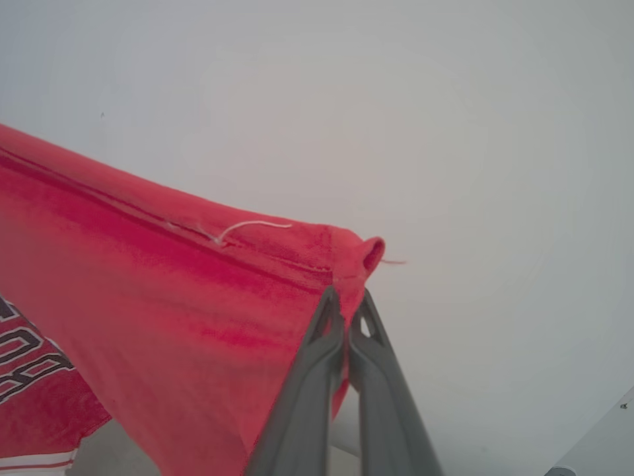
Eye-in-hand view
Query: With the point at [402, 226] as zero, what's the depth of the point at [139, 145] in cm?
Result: Close to 6.4 centimeters.
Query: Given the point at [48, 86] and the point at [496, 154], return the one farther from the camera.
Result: The point at [48, 86] is further.
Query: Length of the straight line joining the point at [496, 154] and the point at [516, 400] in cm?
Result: The distance is about 35.7 centimeters.
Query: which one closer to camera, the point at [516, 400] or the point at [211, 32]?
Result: It's the point at [211, 32].
